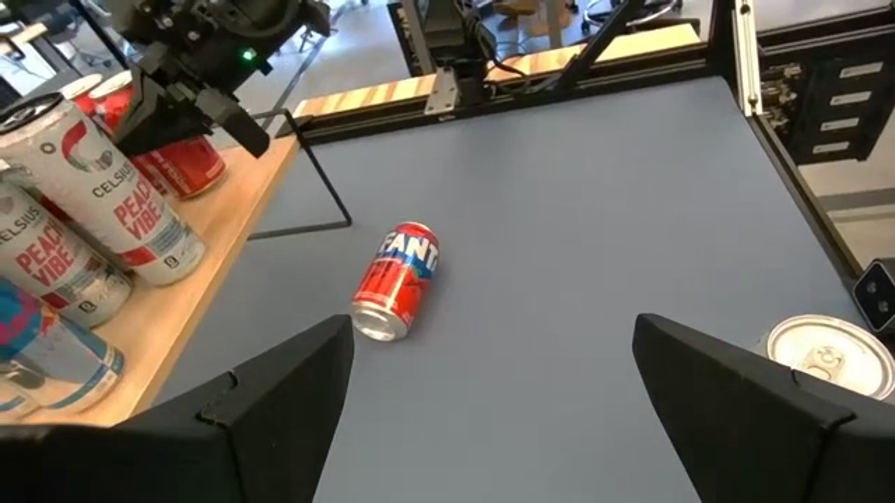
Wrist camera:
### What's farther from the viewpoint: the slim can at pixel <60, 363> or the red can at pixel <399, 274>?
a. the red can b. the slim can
a

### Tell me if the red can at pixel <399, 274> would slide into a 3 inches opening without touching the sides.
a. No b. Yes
b

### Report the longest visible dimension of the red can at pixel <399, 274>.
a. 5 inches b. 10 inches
a

